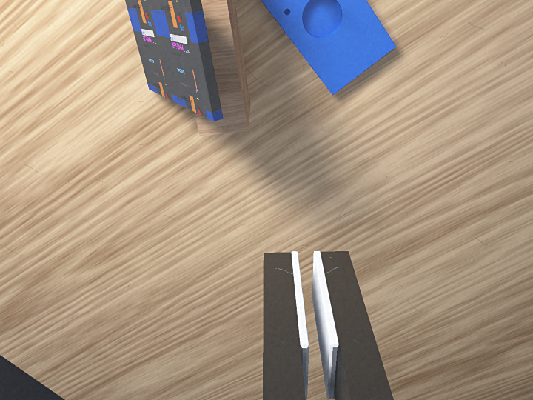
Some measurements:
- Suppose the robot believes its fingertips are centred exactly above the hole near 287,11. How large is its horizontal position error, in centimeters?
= 3.5
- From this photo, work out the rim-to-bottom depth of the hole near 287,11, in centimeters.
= 0.4
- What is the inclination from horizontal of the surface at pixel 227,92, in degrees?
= 0
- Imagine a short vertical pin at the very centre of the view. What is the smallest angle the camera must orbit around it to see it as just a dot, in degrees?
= 30
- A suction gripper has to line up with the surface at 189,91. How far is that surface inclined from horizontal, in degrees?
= 57
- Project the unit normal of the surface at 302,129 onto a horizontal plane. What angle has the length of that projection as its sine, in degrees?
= 0
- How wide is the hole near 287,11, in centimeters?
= 0.5
